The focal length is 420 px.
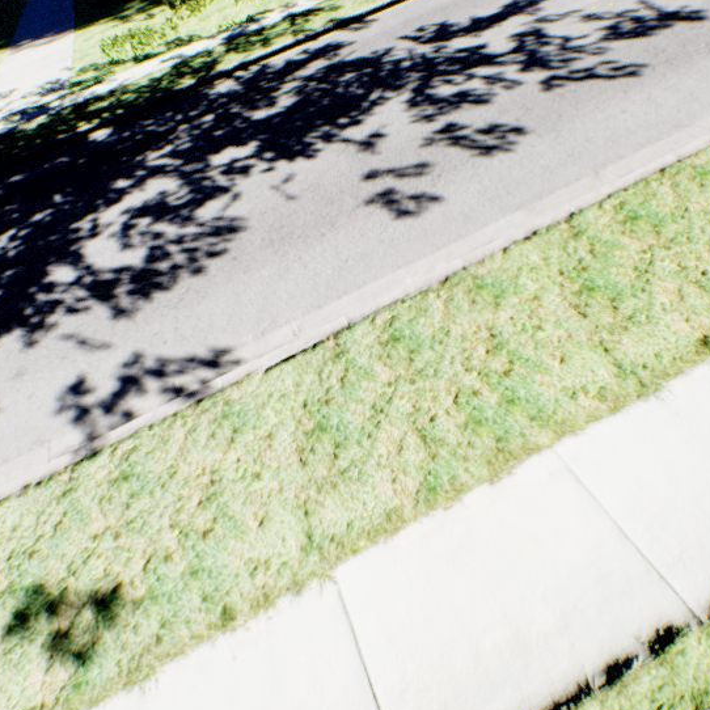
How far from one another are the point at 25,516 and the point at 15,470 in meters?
0.74

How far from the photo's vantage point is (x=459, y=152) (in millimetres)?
5657

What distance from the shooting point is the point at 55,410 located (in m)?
4.62

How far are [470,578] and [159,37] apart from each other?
17.3 meters

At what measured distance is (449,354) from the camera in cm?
364

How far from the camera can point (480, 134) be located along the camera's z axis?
5.80 m

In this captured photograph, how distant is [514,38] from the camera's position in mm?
7366

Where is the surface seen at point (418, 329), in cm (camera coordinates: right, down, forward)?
(60, -24, 389)

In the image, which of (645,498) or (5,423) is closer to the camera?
(645,498)

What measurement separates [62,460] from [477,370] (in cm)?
389

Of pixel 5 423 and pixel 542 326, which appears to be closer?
pixel 542 326

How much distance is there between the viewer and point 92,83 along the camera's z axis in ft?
40.1

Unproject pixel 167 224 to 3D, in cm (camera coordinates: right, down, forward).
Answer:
(-280, -196, 638)

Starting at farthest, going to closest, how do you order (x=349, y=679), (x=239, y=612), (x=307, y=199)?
(x=307, y=199), (x=239, y=612), (x=349, y=679)

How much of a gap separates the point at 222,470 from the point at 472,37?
8.89 m

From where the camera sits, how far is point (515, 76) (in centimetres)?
653

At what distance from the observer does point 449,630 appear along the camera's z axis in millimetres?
2505

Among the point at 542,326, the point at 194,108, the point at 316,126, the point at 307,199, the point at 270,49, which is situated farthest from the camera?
the point at 270,49

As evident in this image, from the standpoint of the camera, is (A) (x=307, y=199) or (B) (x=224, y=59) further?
(B) (x=224, y=59)

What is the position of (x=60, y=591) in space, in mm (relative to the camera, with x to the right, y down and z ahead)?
(-2209, 1780, 3277)

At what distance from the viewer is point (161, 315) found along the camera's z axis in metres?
5.14

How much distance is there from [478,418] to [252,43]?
1162 centimetres

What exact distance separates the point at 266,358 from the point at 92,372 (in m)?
2.19
